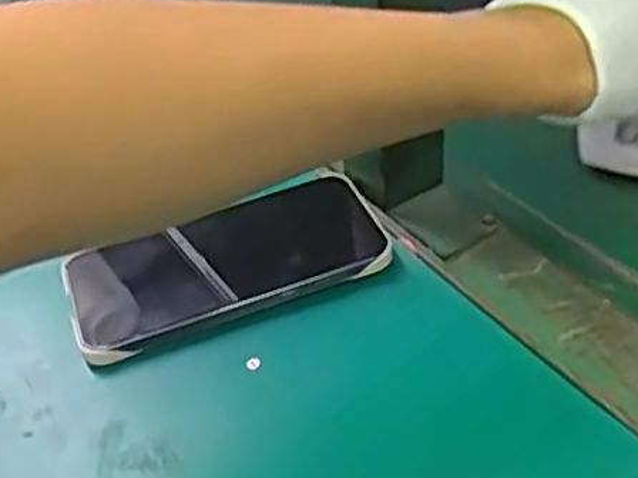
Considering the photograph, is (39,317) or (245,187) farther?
(39,317)

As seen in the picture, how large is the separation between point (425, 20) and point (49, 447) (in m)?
0.232

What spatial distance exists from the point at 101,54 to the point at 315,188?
221 mm

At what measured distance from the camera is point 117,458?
35.1 centimetres

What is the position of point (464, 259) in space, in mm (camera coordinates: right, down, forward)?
(73, 10, 421)

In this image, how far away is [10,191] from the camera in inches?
9.52

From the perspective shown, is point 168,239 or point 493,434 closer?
point 168,239

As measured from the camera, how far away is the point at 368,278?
41.6 centimetres

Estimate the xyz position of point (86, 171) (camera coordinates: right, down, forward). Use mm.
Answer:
(-70, -20, 255)

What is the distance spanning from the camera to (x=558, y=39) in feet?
1.043

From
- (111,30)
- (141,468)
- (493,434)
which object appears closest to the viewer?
(111,30)

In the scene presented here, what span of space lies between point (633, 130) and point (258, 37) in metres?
0.256

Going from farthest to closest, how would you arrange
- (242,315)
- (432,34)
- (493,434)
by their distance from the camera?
(493,434), (242,315), (432,34)

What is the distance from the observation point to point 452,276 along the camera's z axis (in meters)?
0.413

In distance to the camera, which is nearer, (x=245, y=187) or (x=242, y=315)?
(x=245, y=187)

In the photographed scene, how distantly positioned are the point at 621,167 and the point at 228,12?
282mm

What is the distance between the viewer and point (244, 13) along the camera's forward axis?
0.910 ft

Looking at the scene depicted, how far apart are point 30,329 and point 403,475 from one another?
0.236 meters

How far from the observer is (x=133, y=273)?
0.435 m

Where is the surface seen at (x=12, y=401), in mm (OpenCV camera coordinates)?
(-138, 73, 377)

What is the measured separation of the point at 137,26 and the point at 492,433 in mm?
345

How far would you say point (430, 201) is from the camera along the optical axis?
0.452 m

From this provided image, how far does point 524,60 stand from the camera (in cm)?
31.3
